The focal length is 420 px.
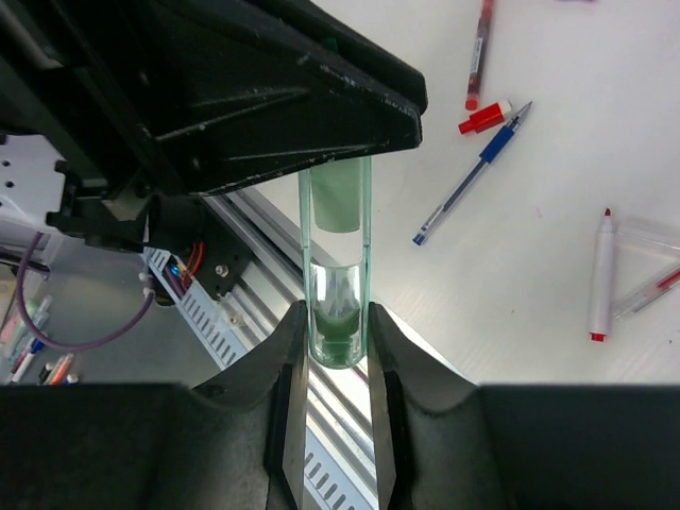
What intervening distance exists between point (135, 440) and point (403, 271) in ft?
1.066

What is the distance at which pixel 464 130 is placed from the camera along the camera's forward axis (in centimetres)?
33.3

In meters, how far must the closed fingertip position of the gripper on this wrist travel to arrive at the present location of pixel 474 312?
0.195

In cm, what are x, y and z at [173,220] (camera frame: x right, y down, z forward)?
(-18.0, -4.1, 43.7)

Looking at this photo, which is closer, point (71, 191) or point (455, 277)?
point (455, 277)

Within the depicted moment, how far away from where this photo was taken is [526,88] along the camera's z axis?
31.9 cm

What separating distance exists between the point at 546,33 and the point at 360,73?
278 millimetres

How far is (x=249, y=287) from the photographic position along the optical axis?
437 mm

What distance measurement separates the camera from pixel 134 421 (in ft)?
0.107

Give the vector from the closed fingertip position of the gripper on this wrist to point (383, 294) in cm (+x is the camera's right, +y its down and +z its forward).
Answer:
(3.5, 1.1, 20.7)

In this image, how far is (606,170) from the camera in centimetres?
28.4

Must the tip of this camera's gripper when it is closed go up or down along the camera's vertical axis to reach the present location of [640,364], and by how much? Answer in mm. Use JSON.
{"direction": "down", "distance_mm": 47}

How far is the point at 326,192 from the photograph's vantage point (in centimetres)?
12.6

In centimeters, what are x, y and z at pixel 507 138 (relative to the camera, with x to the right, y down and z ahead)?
(12.4, -9.2, 31.6)

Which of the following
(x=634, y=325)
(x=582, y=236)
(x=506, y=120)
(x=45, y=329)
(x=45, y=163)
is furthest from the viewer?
(x=45, y=329)

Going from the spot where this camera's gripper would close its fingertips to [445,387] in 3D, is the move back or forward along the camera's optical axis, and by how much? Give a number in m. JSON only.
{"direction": "back", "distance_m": 0.074}

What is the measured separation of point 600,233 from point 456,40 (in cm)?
20.3

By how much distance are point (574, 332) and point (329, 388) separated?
0.201m

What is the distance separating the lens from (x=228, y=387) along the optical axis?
7.6 cm

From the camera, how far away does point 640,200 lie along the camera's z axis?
27.1 cm

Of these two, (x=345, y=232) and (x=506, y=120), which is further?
(x=506, y=120)

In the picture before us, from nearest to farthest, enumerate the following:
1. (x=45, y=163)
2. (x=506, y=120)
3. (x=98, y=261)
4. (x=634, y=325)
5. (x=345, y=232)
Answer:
1. (x=345, y=232)
2. (x=634, y=325)
3. (x=506, y=120)
4. (x=45, y=163)
5. (x=98, y=261)

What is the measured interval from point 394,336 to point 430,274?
235 mm

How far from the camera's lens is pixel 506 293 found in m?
0.305

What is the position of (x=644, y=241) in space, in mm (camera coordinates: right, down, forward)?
(194, -12, 266)

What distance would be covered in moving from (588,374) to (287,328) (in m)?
0.242

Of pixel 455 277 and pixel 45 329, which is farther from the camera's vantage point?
pixel 45 329
